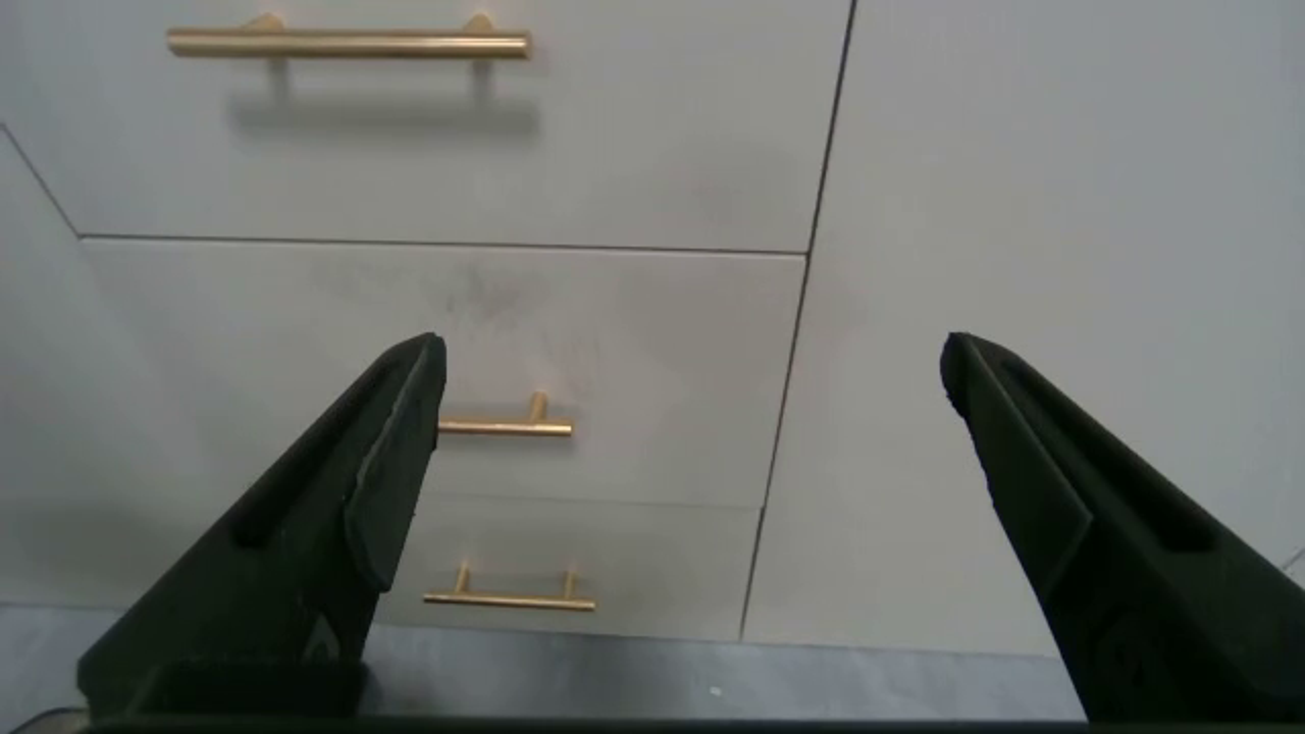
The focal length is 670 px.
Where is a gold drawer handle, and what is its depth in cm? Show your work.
Pixel: (259, 39)
Edge pixels: (168, 36), (529, 36)
Apparent size = 529 − 168 = 361 px
True size ≈ 13.3 cm
Depth = focal length × true size ÷ apparent size = 670 × 13.3 ÷ 361 = 24.7 cm
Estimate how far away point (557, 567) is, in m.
0.545
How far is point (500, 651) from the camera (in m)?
0.711
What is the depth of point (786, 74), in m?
0.266
